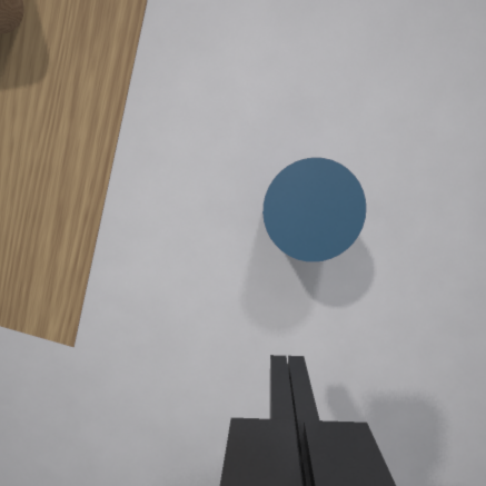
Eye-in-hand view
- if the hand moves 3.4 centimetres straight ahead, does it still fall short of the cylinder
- Yes
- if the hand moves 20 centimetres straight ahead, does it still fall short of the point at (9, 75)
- No
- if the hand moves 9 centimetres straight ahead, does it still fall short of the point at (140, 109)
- Yes
